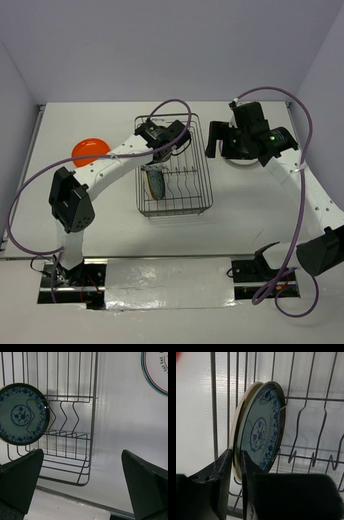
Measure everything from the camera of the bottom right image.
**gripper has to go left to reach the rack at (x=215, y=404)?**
yes

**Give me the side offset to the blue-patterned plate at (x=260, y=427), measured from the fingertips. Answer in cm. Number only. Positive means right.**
3.4

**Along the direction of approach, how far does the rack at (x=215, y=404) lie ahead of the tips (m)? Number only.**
0.156

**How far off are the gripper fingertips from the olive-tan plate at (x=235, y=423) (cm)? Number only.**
3.1

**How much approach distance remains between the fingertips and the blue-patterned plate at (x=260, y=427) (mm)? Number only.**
57

